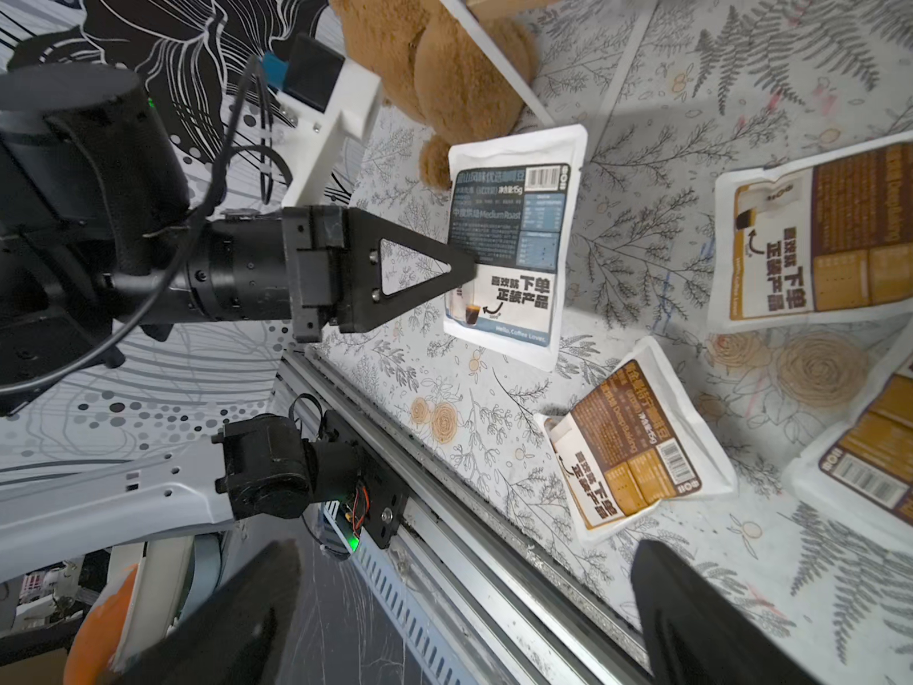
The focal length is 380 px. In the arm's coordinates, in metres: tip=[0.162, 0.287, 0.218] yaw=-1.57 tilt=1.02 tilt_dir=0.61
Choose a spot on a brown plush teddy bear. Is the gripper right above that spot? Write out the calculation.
Brown plush teddy bear: at (408, 41)
Where the gripper would land: (693, 510)
Gap right in the picture ≈ -0.163 m
Gap up in the picture ≈ 0.402 m
Picture right, in the arm's axes = (cos(yaw), sin(yaw)) = (cos(-1.57), sin(-1.57)) = (0.001, -1.000)
Picture up, in the arm's axes = (-sin(yaw), cos(yaw)) = (1.000, 0.001)
Move = gap right · picture right + gap up · picture up = -0.163 · (0.001, -1.000) + 0.402 · (1.000, 0.001) = (0.402, 0.163) m
New position = tip + move = (0.162, 0.287) + (0.402, 0.163) = (0.564, 0.450) m
Distance to move = √(0.402² + 0.163²) = 0.434 m
Lined up (within 0.02 m)? 0.434 ≥ 0.02, so no
